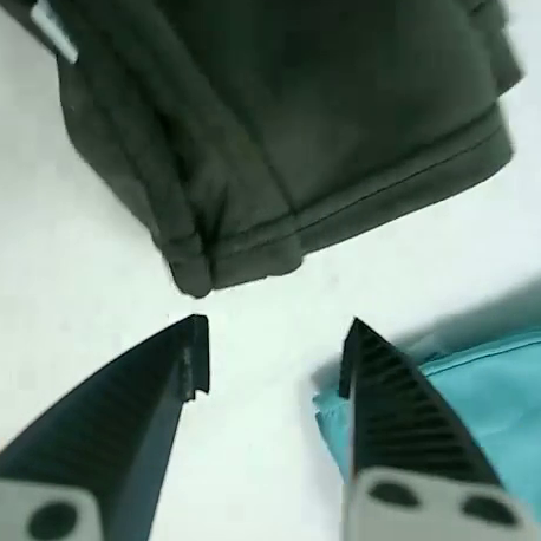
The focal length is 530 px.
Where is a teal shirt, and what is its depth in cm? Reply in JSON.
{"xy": [484, 388], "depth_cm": 21.6}
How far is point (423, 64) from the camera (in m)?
0.171
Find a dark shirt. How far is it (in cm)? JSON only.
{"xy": [284, 128], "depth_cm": 18.1}
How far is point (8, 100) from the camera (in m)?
0.185
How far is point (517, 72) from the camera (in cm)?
17.7
